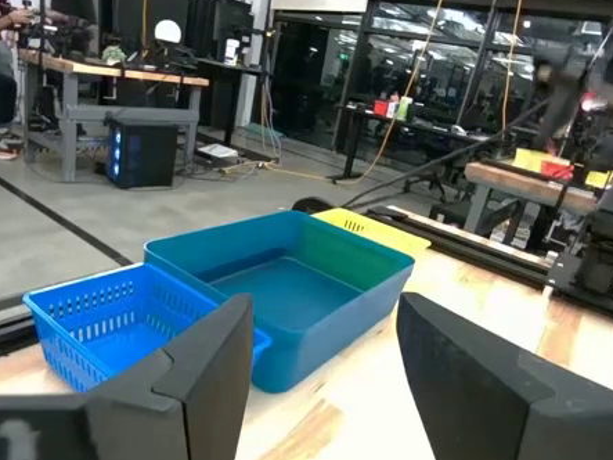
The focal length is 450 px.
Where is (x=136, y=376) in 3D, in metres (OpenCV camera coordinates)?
(-0.025, 0.022, 0.065)

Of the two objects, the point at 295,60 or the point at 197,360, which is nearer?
the point at 197,360

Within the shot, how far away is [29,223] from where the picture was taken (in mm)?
2457

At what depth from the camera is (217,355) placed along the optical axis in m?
0.072

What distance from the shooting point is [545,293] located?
67.5cm

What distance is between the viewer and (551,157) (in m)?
2.112

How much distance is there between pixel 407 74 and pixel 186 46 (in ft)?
7.249

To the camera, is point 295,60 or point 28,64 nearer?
point 28,64

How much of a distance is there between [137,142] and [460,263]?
2973 mm

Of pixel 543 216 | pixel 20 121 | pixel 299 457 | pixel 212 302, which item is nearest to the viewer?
pixel 299 457

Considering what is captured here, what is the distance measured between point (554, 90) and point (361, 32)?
15.266ft

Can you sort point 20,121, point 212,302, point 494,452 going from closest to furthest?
1. point 494,452
2. point 212,302
3. point 20,121

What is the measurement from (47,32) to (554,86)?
346.5 centimetres

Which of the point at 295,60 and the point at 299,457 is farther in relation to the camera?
the point at 295,60

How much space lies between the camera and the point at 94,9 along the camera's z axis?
325.4 cm

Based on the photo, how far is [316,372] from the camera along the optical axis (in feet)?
1.318

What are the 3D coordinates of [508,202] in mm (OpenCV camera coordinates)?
(970, -129, 2190)

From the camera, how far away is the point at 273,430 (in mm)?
326

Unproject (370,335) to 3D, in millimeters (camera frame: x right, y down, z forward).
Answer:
(67, 112, 476)

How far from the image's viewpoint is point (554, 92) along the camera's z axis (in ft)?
1.474

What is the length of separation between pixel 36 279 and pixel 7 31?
2.215 meters

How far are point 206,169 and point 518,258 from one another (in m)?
3.713

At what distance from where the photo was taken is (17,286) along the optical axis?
73.20 inches
